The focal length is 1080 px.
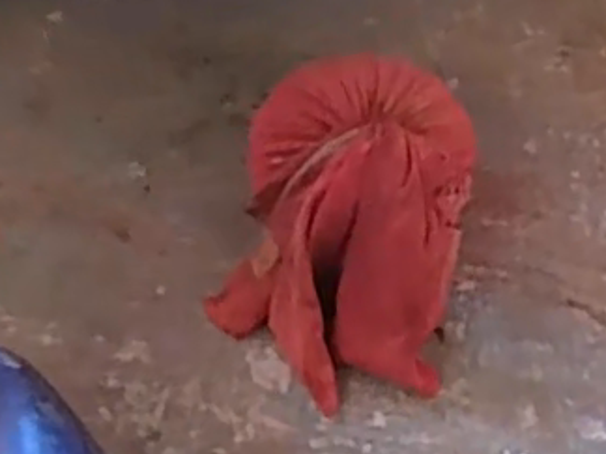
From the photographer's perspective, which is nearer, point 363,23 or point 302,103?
point 302,103

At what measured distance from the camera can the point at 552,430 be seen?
2.229 ft

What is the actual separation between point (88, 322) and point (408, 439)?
23.2 centimetres

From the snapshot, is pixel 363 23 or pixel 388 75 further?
pixel 363 23

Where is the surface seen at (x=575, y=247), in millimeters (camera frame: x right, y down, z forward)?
(202, 15, 792)

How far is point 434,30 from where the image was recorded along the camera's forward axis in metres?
0.957

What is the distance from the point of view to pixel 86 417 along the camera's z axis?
2.213ft

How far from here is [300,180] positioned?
0.716 metres

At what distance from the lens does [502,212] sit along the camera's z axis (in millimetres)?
812

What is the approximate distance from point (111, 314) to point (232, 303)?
86 millimetres

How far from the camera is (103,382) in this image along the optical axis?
2.287 feet

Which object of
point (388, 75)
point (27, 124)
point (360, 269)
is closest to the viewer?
point (360, 269)

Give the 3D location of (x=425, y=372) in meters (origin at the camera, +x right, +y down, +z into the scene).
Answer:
(0.079, 0.094, 0.692)

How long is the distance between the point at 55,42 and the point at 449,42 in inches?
13.46

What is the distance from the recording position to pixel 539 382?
0.705 m

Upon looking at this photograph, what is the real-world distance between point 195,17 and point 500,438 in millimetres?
484

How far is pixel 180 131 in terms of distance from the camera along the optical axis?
2.839 feet

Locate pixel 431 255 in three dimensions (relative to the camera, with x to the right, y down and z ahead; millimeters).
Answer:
(83, 18, 698)

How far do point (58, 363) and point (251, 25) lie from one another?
0.386 meters

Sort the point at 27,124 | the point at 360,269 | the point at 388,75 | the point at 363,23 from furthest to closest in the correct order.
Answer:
the point at 363,23, the point at 27,124, the point at 388,75, the point at 360,269

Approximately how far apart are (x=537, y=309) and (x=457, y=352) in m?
0.072

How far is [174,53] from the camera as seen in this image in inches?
36.62

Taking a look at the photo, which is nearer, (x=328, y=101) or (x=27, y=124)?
(x=328, y=101)
